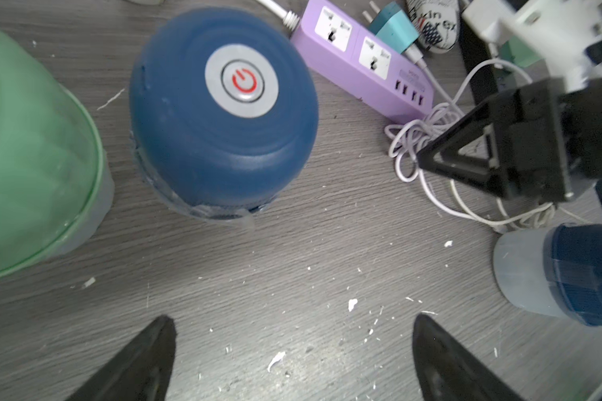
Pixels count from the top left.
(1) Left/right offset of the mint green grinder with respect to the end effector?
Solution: left by 8.6cm
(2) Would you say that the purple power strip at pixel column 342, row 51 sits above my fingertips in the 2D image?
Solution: yes
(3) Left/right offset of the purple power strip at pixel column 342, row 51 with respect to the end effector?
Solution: right by 5.0cm
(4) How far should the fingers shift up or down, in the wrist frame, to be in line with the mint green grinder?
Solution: up by 5.0cm
